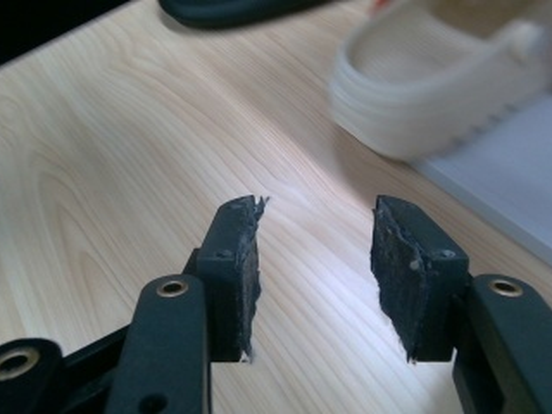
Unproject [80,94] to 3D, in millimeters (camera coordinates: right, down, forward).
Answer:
(-171, -99, 331)

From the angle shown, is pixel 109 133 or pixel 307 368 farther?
pixel 109 133

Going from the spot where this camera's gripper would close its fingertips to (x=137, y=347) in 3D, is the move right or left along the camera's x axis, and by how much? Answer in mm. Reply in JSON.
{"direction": "left", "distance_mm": 33}

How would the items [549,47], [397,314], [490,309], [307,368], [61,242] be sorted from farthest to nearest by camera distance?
[61,242]
[549,47]
[307,368]
[397,314]
[490,309]

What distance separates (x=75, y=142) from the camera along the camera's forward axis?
0.979ft

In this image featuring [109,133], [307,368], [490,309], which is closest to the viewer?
[490,309]

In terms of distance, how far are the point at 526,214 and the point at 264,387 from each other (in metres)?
0.17

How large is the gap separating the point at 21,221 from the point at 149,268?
10.9cm

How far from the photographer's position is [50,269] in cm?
23.7

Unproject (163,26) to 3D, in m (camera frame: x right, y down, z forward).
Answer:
(-0.111, -0.178, 0.371)

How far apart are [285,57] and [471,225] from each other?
203 millimetres

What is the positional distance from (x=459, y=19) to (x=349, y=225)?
20.3 centimetres

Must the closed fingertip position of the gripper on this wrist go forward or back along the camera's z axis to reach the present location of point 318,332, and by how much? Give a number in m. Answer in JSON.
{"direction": "forward", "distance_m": 0.080}

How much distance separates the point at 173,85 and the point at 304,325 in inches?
9.03

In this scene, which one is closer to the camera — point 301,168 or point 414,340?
point 414,340

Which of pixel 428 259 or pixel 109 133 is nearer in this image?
pixel 428 259

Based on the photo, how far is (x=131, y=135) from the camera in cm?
29.3

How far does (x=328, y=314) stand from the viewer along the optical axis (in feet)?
0.64

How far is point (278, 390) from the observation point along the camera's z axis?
7.09 inches

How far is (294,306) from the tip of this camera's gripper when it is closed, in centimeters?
10.1

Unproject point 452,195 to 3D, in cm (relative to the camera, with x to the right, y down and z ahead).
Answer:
(10.5, -0.7, 22.0)

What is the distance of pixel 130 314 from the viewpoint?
0.21 meters

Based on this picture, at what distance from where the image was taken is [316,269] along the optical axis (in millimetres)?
210

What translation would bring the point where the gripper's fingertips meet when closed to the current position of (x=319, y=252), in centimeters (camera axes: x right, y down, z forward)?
(1.4, 2.0, 10.3)

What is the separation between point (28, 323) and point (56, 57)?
0.884 ft

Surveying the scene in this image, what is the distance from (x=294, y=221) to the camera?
0.753ft

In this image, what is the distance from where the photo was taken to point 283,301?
0.20 m
